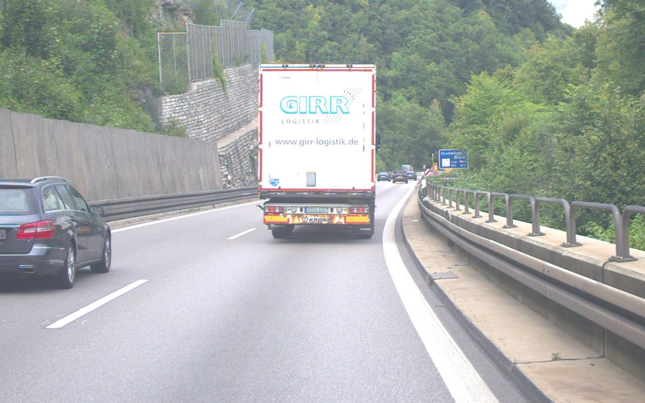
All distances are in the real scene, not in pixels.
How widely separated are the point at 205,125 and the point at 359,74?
39163mm

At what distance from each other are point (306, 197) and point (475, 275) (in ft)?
32.1

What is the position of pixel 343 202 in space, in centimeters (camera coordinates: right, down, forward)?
(51, 3, 3108)

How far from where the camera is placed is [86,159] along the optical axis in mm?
37010

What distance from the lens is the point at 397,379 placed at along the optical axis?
9.88 m

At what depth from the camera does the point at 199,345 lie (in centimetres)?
1155

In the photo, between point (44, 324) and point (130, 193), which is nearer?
point (44, 324)

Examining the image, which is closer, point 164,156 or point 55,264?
point 55,264

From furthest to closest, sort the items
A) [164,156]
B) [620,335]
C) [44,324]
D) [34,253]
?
[164,156] → [34,253] → [44,324] → [620,335]

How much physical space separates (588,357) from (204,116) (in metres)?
56.9

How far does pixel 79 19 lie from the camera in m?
56.8

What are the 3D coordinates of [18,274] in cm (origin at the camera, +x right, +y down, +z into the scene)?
(-353, 84, 1501)

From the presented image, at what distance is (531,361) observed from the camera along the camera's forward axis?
9926 mm

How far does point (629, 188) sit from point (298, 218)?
1278cm

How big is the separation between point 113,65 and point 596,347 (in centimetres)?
4898

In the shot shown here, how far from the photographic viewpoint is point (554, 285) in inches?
450

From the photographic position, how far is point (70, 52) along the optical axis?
5192 cm

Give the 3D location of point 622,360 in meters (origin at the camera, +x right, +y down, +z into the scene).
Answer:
(2.12, 1.12, 9.24)

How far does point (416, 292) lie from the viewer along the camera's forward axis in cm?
1718

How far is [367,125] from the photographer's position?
27306 mm

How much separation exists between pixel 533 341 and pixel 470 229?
33.4ft

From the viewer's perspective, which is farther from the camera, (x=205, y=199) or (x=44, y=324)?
(x=205, y=199)

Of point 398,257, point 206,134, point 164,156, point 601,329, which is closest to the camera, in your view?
point 601,329
